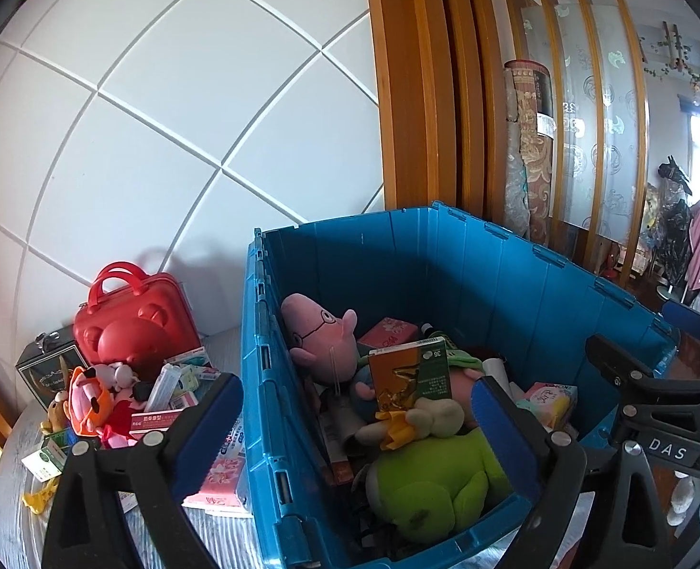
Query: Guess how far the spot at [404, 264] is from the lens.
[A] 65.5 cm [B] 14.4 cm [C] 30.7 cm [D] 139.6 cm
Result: [A]
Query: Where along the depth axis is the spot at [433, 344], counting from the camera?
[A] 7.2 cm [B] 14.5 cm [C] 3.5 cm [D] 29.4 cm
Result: [D]
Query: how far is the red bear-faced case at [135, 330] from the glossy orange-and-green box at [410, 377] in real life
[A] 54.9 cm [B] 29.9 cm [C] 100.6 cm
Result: [A]
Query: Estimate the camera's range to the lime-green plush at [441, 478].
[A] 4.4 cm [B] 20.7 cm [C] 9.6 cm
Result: [B]
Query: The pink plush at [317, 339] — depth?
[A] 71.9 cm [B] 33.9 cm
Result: [B]
